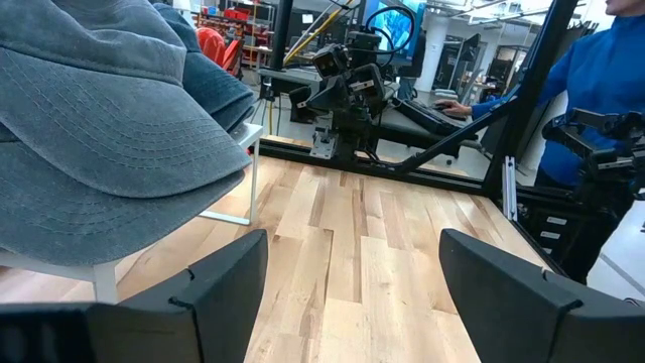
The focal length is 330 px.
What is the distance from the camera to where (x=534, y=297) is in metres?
0.064

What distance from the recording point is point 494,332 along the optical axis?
77mm

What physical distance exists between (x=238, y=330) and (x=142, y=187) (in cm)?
13.5

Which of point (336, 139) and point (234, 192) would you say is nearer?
point (234, 192)

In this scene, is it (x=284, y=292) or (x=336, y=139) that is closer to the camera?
(x=284, y=292)

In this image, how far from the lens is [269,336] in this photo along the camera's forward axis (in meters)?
0.298

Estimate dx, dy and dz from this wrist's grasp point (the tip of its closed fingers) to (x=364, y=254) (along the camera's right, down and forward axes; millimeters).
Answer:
(40, 71, 313)

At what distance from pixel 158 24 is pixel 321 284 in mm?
285

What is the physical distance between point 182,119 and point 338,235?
29.0 cm

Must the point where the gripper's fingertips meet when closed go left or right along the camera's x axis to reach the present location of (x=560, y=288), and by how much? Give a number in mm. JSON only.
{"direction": "right", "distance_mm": 37}

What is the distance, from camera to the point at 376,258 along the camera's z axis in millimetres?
417

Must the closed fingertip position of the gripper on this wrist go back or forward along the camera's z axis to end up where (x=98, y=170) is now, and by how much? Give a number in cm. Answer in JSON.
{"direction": "forward", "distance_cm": 6.4}

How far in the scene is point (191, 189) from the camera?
198 mm

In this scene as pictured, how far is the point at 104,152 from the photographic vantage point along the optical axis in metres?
0.175

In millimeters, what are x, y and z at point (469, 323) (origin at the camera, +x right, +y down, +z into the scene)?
(39, 38, 88)

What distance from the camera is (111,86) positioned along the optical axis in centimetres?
17.9

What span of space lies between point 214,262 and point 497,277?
0.067 m

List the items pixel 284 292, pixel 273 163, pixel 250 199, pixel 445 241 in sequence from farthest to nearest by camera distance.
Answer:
pixel 273 163
pixel 250 199
pixel 284 292
pixel 445 241

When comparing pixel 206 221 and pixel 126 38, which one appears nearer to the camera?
pixel 126 38

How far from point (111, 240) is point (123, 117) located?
6.8 centimetres

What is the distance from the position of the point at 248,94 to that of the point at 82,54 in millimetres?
182

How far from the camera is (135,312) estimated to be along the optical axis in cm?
4.5

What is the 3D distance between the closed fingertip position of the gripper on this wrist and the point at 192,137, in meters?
0.144

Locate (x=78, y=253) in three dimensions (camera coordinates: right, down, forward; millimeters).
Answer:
(-128, 36, 167)

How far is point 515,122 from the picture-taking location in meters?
0.712

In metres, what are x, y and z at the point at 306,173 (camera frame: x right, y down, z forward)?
(-0.035, -0.020, 0.619)

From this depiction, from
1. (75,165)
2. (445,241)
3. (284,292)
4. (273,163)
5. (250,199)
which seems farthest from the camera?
(273,163)
